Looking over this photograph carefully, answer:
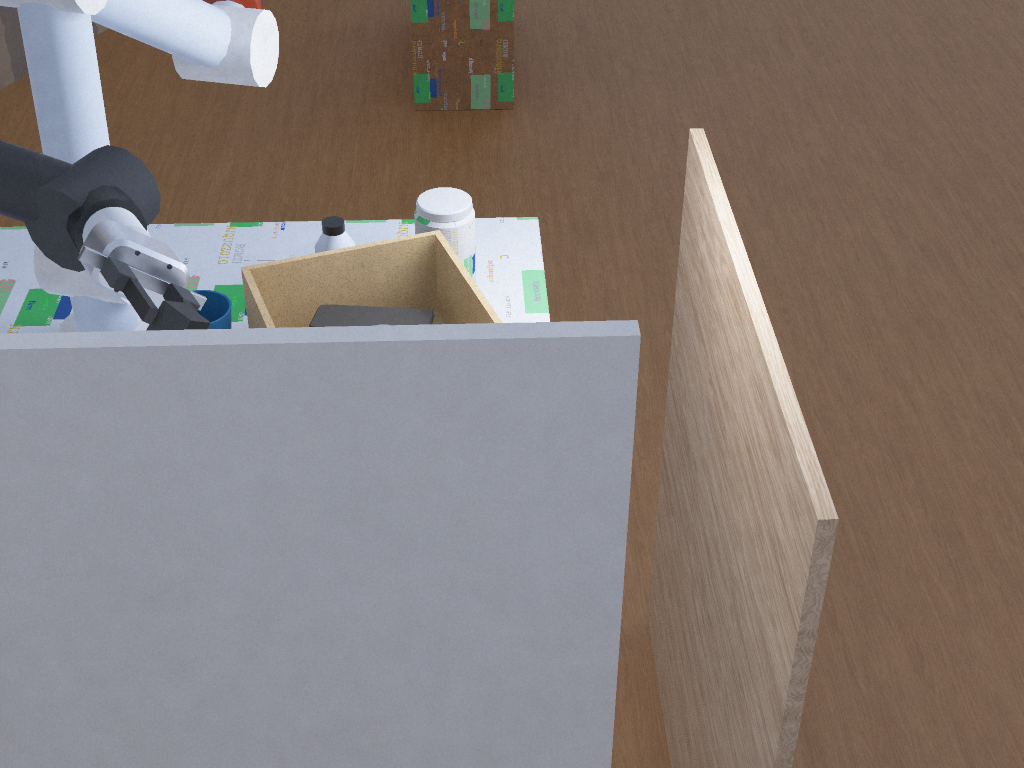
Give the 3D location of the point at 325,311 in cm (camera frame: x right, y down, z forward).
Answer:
(-23.4, -9.1, 174.3)

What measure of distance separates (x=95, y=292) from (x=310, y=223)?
17.45 inches

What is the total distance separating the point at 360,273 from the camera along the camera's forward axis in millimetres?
1785

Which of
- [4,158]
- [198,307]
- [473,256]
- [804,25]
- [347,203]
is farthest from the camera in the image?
[804,25]

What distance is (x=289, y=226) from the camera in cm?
204.9

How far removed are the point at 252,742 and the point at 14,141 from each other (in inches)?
134.22

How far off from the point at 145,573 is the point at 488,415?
314mm

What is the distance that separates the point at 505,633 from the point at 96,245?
51.2 centimetres

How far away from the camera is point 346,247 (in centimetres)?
176.6

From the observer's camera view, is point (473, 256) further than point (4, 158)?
Yes

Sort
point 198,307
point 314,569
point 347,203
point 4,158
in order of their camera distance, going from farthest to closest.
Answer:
point 347,203
point 4,158
point 198,307
point 314,569

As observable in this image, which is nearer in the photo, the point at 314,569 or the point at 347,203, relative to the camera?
the point at 314,569

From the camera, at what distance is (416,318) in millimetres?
1728

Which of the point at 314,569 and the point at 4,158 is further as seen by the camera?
the point at 4,158

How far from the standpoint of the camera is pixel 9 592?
1119 mm

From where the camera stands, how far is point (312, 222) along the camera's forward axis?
2059mm

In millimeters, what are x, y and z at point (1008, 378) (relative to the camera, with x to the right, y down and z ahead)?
(1157, -13, 3242)

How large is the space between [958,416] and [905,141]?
138.8 cm

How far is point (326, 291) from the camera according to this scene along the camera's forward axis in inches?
70.14

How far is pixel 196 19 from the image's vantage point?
169.5 cm

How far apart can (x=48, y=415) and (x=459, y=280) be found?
2.559 feet

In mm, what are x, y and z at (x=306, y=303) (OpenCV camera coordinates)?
(-263, -103, 1781)

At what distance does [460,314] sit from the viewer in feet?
5.77
